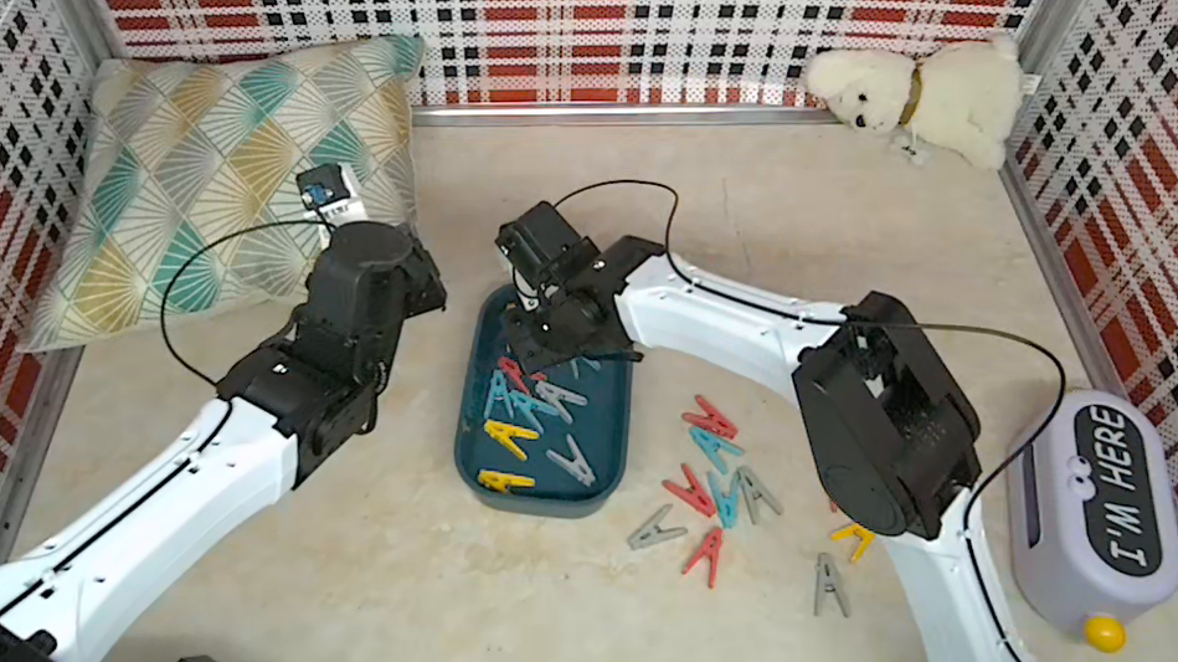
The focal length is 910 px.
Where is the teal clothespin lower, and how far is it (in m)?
(729, 506), 0.893 m
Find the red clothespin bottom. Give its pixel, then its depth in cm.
(713, 547), 86.5 cm
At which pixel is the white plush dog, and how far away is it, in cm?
(965, 103), 115.9 cm
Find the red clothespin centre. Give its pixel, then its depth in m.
(711, 417), 0.953 m
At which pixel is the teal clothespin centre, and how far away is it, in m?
(714, 448), 0.930 m
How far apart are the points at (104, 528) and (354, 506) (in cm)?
45.3
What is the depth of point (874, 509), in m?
0.564
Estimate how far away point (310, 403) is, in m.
0.584
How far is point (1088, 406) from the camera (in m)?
0.847
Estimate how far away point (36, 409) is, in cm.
102.5
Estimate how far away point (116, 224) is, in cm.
94.1
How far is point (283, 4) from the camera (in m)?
1.160
